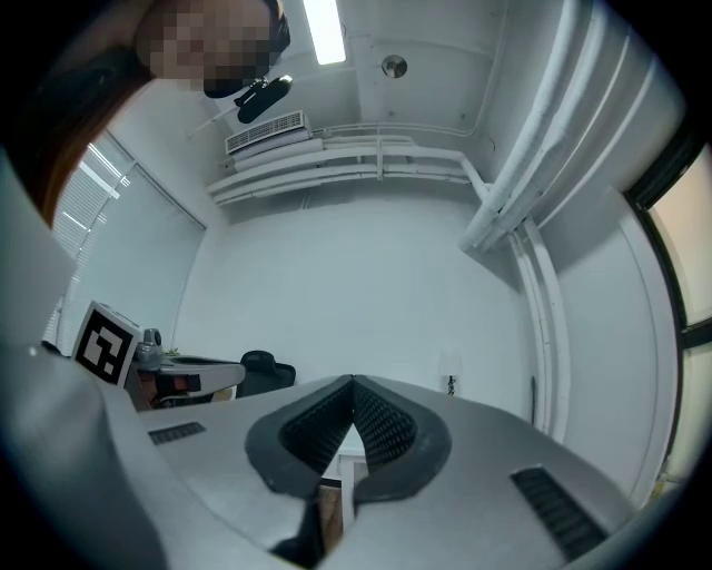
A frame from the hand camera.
Q: Is distance camera to the spot at pixel (320,155) smaller than 50 cm?
A: No.
Q: How far off is the spot at pixel (269,244) from whoever took this picture?
A: 160.1 cm.
Q: what is distance of the spot at pixel (475,311) to the camera
A: 115.2 cm.
Q: Range to the spot at pixel (421,334)?
A: 115.0 cm.
Q: How far away does the spot at pixel (236,259) sit from the point where this was shot?
A: 159.6 cm.
Q: Under 74 cm from the camera, the spot at pixel (387,347)?
A: No.
Q: Is it more than 60 cm from the camera to the spot at pixel (307,350)?
A: Yes.
Q: how far between the spot at pixel (320,155) and the spot at pixel (421,334)
A: 170.1 cm.
